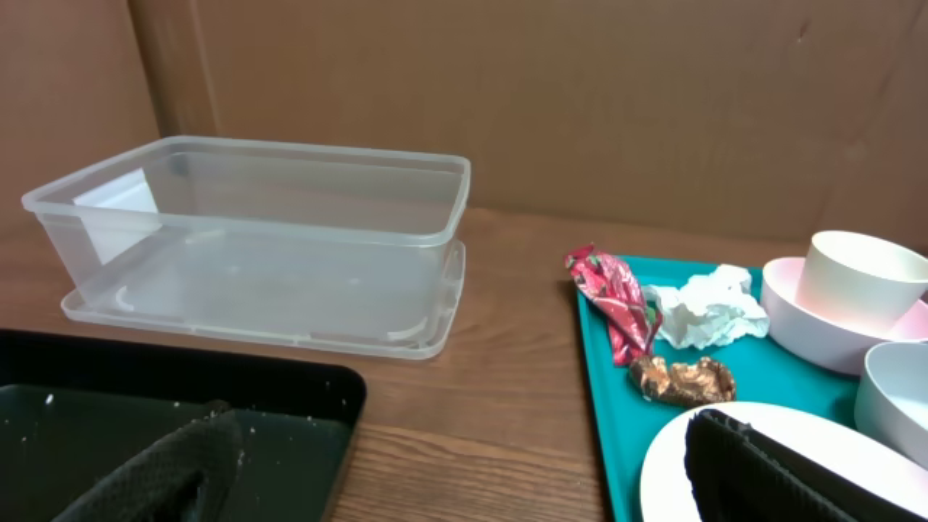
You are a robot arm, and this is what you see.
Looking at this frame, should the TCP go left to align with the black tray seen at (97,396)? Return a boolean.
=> true
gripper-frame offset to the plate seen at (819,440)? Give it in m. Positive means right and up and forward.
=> (0.21, -0.15, 0.14)
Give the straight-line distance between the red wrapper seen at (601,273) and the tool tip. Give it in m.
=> 0.36
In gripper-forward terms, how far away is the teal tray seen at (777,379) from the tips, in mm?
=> 210
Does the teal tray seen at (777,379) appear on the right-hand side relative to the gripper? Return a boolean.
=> true
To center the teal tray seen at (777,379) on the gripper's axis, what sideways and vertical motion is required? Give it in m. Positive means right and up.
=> (0.24, -0.16)
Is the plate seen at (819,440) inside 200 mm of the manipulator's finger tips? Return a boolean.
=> false
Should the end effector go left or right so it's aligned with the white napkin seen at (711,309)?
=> right
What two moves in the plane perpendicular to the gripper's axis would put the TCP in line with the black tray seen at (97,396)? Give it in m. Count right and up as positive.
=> (-0.24, -0.14)
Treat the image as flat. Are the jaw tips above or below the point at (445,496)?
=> above
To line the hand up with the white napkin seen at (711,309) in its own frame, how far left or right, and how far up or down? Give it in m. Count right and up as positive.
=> (0.19, -0.12)
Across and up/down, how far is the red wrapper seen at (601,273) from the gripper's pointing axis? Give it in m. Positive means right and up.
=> (0.12, -0.13)
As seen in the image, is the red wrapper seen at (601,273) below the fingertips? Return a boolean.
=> false
